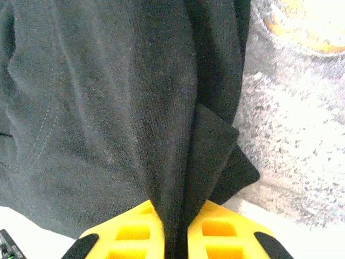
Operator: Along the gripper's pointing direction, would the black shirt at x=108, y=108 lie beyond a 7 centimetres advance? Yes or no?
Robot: no
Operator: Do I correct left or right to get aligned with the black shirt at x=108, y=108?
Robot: left
